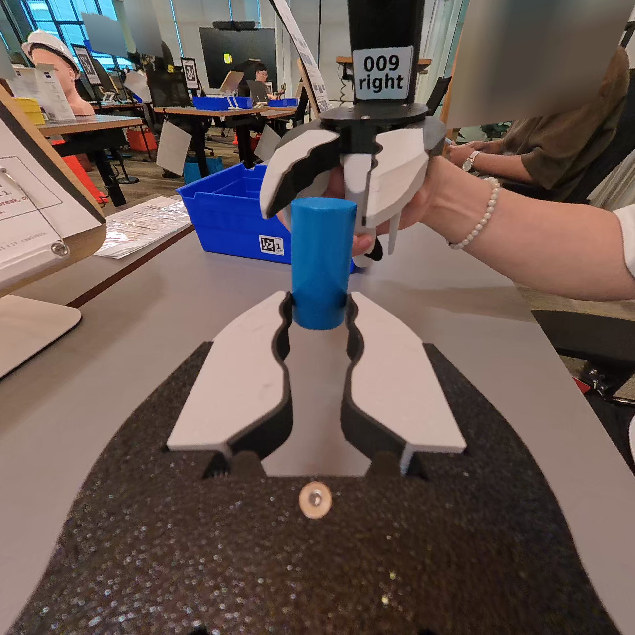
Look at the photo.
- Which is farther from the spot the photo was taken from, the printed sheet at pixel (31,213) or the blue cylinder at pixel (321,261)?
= printed sheet
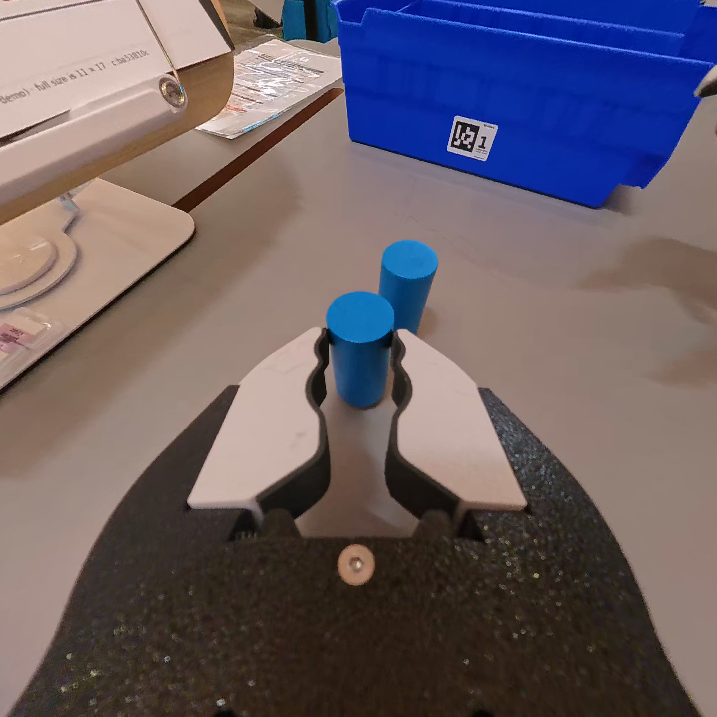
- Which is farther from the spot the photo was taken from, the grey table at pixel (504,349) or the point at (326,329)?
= grey table at pixel (504,349)
